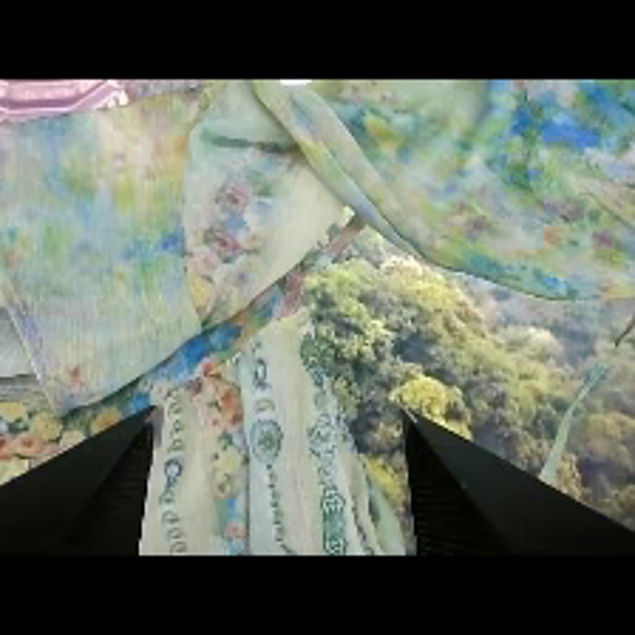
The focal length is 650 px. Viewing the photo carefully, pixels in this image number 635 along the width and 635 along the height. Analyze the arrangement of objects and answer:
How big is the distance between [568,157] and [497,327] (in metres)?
0.107

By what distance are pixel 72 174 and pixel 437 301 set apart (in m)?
0.227

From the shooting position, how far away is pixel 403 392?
37.0 centimetres

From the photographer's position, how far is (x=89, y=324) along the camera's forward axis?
383 millimetres

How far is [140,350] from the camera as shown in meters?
0.381

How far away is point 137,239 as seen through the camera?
38.3 cm

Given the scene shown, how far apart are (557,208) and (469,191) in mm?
50

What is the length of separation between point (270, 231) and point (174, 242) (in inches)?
2.25

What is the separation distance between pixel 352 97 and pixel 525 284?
0.150 m

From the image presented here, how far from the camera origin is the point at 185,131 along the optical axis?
0.388 m

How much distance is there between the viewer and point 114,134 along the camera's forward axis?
0.387 metres

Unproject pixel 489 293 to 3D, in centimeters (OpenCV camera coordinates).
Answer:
(12.2, -3.4, 37.3)

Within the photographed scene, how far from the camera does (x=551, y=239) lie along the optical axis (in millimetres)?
374

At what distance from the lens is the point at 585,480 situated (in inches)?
14.37

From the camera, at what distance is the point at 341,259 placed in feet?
1.239

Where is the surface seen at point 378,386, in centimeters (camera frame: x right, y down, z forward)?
(5.9, 2.0, 37.1)

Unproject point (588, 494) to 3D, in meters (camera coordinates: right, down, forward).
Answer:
(0.175, 0.080, 0.364)

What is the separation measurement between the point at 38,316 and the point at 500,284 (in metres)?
0.270
